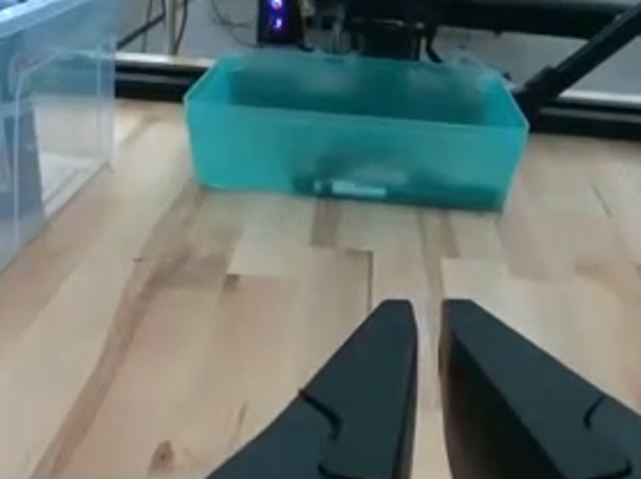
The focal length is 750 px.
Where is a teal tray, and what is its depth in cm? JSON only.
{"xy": [321, 125], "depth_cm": 54.3}
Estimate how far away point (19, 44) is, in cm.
39.4
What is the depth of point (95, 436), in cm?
31.6
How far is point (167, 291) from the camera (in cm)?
42.7
